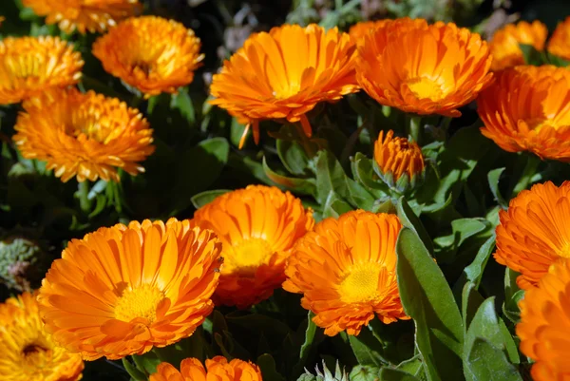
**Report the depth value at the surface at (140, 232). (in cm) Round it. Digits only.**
35

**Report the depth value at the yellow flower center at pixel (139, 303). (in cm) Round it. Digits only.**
36

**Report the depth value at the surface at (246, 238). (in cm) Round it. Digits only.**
41

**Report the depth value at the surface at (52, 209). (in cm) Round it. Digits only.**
46

